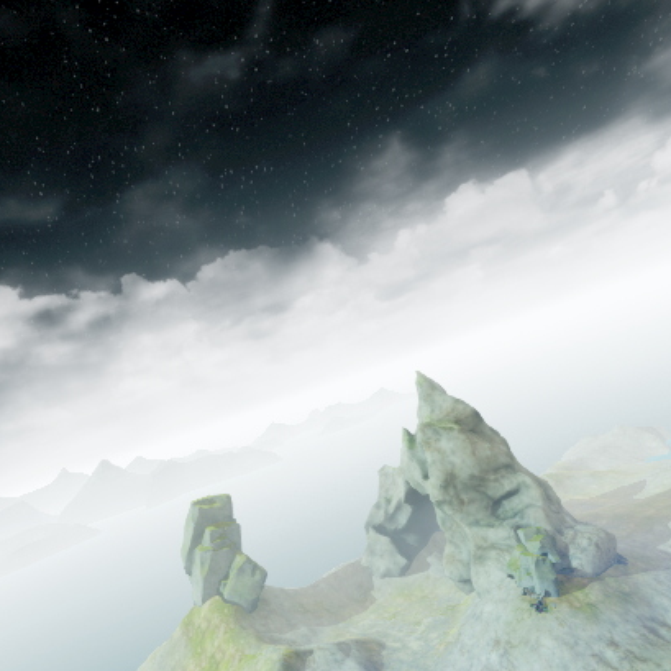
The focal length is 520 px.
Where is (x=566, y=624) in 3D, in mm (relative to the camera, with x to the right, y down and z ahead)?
(23712, 30107, 54265)

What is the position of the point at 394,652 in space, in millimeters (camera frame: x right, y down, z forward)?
(7117, 39236, 62634)

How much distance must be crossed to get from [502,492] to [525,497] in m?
2.87

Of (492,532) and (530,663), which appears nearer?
(530,663)

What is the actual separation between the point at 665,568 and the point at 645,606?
9.17 metres

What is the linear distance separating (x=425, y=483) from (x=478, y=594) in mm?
15118

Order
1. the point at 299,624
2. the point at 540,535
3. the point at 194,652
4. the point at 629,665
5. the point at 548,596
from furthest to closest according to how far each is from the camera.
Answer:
the point at 299,624
the point at 194,652
the point at 540,535
the point at 548,596
the point at 629,665

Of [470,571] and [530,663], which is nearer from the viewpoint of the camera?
[530,663]

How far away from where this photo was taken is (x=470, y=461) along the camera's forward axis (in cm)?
7046

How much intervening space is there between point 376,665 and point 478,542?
19.3 m

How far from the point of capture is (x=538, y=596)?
5781cm

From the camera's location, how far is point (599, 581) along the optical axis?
60.0m

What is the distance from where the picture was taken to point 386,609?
75.6m

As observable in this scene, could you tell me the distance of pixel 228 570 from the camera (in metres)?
76.2

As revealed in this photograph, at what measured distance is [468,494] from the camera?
230 feet

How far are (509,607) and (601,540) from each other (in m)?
14.8

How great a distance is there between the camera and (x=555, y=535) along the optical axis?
213 ft

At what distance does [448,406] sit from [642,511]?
3445 centimetres

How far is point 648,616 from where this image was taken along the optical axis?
186 ft

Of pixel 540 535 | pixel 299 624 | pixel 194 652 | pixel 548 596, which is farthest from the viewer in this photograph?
pixel 299 624

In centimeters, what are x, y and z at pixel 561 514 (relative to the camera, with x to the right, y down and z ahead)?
(2886, 2339, 6865)

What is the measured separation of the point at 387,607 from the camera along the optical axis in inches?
2988

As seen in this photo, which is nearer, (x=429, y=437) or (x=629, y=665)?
(x=629, y=665)
